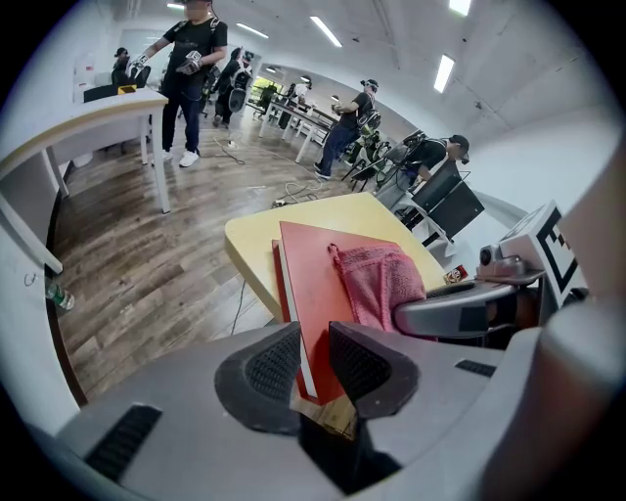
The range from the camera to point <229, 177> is 1315 mm.
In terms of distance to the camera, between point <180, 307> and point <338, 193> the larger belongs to point <338, 193>.
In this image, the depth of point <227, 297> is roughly 743 mm.
